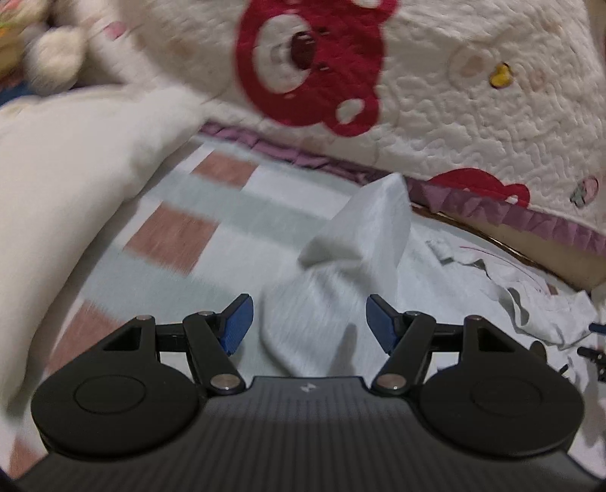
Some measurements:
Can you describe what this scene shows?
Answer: A black gripper with blue-tipped fingers is held over a bed, facing a crumpled piece of white or pale grey cloth. The bed has a checked sheet, with a cream pillow on the left. Behind the cloth is a quilted white cover decorated with red bears and a purple ruffled edge.
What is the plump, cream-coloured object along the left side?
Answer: It is a pillow.
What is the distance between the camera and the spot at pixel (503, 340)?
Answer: Around 3.0 inches.
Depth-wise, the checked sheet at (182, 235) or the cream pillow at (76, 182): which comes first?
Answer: The cream pillow, I think.
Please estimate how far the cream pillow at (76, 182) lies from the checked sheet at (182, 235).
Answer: roughly 4.4 inches
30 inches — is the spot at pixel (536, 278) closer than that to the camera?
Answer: yes
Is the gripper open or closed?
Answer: It is open.
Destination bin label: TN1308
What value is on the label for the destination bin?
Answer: The destination bin label is TN1308.
